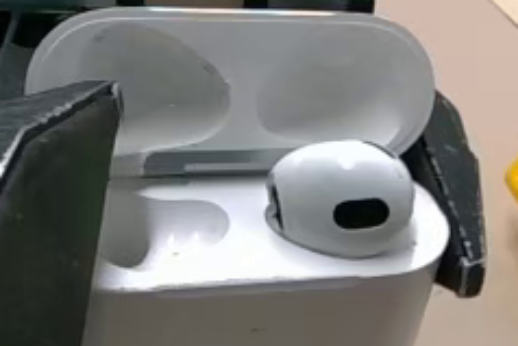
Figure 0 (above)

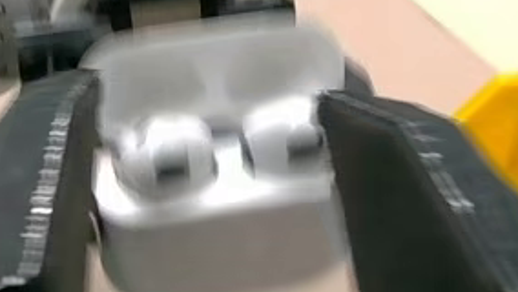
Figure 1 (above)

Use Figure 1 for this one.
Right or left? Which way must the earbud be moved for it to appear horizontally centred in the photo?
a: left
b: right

b: right

